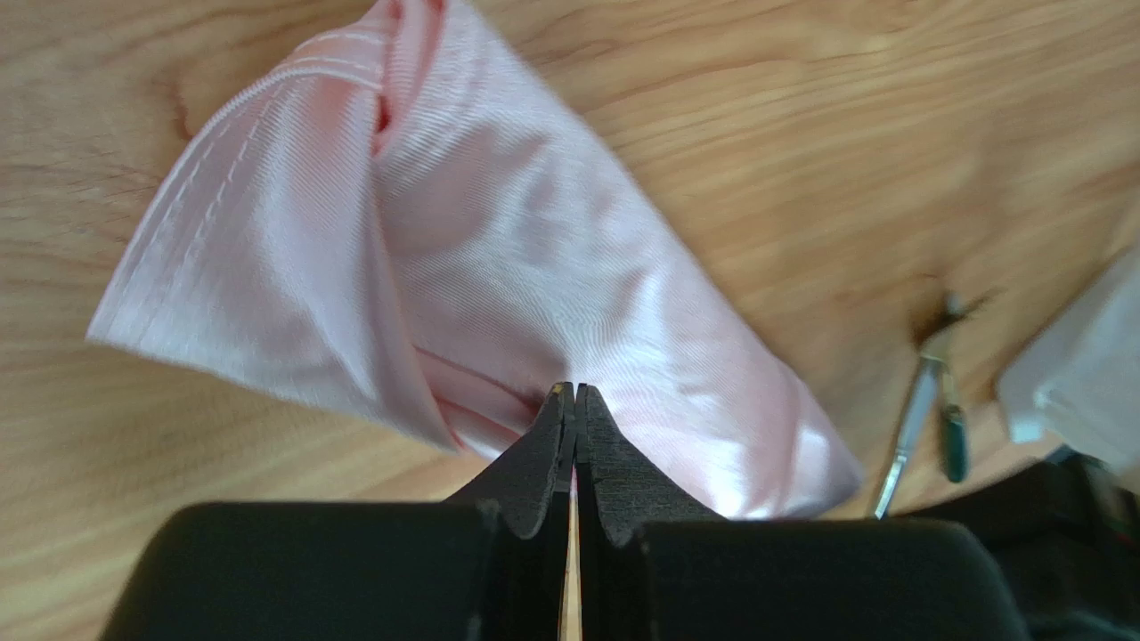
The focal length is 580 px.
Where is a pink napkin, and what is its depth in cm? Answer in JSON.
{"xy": [405, 259], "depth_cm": 12.9}
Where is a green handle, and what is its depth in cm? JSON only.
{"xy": [956, 450], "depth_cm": 33.0}
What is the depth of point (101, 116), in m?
0.094
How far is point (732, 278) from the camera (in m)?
0.185
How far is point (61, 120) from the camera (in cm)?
9.2
